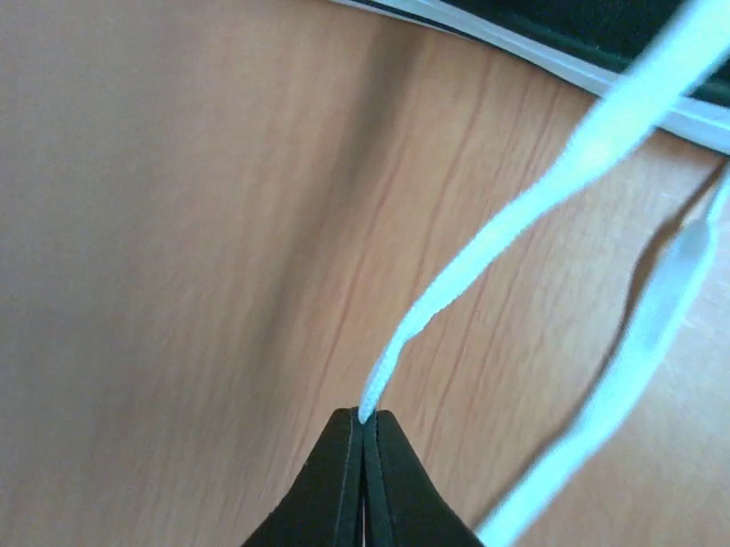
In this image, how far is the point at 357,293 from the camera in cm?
13.4

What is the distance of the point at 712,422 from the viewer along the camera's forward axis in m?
0.13

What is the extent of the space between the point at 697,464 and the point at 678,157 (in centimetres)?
9.0

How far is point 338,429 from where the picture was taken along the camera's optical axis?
3.18 inches

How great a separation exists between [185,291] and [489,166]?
9.9 centimetres

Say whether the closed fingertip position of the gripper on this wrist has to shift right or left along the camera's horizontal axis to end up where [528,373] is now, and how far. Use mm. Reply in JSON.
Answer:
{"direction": "right", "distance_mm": 49}

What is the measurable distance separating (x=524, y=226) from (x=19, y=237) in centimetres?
15.8

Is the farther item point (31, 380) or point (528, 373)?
point (31, 380)

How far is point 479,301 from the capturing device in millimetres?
130

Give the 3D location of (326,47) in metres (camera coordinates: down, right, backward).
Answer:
(-0.064, -0.009, -0.123)

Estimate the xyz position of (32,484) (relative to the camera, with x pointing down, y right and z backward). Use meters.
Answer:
(0.076, -0.119, -0.159)

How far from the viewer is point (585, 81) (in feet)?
0.36

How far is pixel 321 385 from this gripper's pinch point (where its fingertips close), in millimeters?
47

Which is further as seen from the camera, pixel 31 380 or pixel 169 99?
pixel 31 380

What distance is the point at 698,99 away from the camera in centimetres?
9.9

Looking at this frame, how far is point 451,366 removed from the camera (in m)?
0.13

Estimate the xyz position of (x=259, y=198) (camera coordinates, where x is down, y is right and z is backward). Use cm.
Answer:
(-2.3, -3.0, -13.2)

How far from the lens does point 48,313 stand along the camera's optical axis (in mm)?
147

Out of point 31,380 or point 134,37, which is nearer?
point 134,37

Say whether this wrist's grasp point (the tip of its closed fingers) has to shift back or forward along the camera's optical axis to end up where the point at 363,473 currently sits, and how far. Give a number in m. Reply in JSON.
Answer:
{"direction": "back", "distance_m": 0.019}

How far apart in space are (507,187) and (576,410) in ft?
0.23

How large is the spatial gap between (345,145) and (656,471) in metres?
0.13

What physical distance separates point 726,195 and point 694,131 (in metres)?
0.02

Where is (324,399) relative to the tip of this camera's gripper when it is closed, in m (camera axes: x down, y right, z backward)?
(0.005, -0.012, -0.046)

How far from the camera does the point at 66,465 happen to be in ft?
0.51
